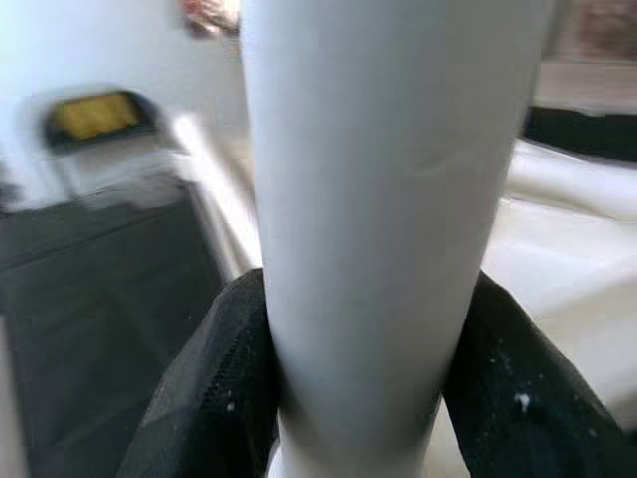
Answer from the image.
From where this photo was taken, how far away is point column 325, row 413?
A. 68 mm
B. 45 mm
A
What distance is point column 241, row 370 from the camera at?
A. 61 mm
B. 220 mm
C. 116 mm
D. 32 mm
A
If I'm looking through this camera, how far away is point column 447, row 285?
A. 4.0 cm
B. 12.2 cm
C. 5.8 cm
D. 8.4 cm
C
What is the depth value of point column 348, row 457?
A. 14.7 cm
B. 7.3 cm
B
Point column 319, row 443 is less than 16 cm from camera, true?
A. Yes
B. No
A
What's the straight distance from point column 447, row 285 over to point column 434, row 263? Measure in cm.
0.5 cm.
